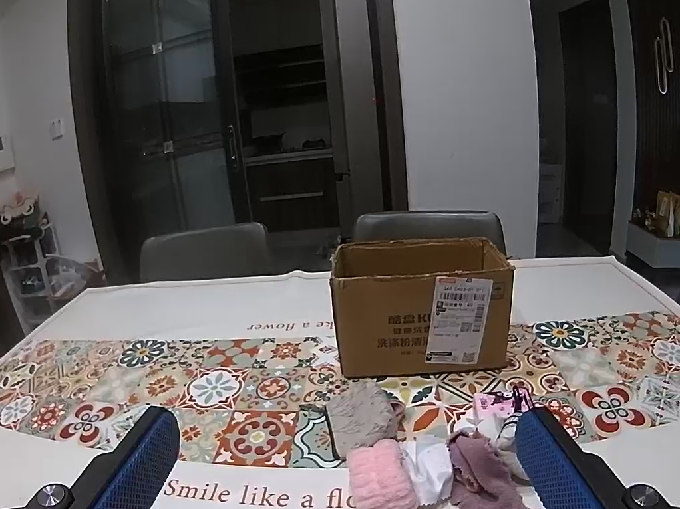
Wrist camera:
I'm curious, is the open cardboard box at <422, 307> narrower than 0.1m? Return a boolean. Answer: False
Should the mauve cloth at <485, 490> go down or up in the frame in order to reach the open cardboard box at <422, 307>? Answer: Up.
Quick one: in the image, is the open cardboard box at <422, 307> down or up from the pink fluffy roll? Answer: Up.
